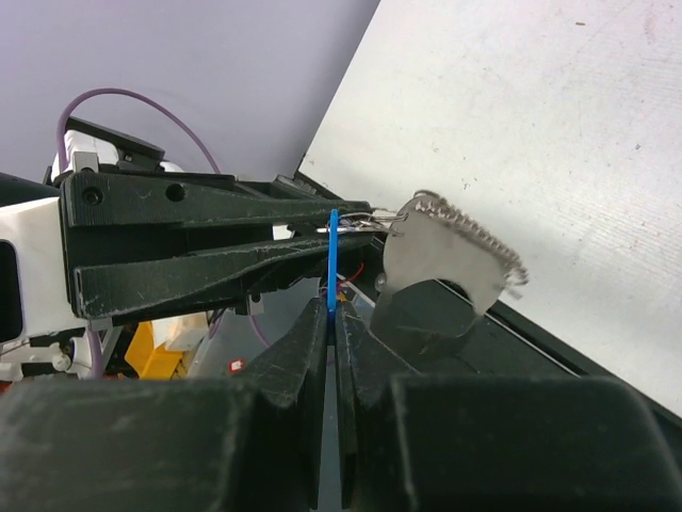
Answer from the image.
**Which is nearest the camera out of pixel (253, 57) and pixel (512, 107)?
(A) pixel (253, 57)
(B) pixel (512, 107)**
(B)

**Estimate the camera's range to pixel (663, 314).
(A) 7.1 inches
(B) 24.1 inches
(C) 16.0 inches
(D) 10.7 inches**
(C)

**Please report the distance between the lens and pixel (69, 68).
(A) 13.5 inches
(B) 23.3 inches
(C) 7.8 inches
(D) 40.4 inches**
(B)

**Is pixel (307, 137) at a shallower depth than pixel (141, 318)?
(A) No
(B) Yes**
(A)

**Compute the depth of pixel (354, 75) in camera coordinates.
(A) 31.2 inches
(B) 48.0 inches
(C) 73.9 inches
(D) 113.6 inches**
(A)

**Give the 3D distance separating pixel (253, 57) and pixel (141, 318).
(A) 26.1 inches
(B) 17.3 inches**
(A)

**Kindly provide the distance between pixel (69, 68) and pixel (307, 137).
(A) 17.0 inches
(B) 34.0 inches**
(A)

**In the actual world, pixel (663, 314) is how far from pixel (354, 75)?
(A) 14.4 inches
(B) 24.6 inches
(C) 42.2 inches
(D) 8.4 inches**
(B)

